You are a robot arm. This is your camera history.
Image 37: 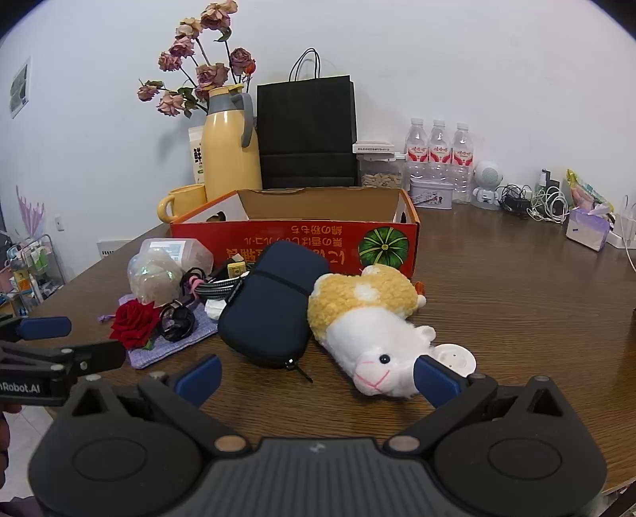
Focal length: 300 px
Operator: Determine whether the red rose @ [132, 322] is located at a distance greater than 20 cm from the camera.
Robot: yes
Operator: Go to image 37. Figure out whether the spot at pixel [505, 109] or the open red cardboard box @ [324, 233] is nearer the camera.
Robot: The open red cardboard box @ [324, 233], it seems.
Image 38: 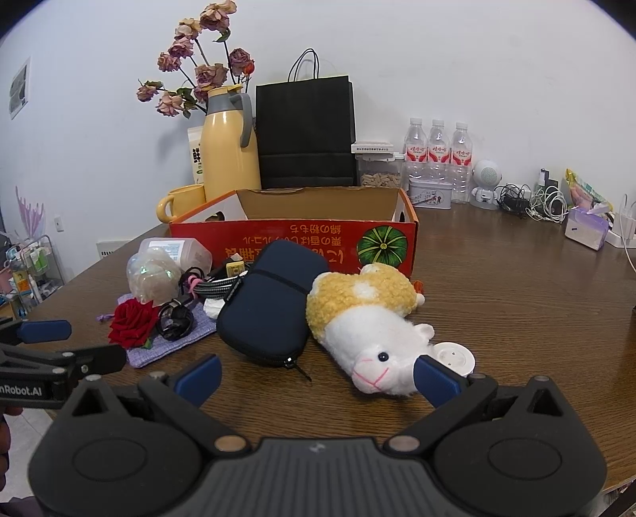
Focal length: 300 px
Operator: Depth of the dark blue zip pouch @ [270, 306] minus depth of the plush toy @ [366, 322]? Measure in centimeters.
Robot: Around 4.3 cm, I think.
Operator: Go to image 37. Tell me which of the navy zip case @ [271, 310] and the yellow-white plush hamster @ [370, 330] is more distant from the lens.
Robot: The navy zip case, it's more distant.
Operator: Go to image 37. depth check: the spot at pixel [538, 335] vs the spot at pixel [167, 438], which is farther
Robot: The spot at pixel [538, 335] is further.
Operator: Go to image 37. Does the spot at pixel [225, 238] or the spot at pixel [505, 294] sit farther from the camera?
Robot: The spot at pixel [225, 238] sits farther back.
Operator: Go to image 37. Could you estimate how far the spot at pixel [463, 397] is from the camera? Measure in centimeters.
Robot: The spot at pixel [463, 397] sits about 7.3 cm away.
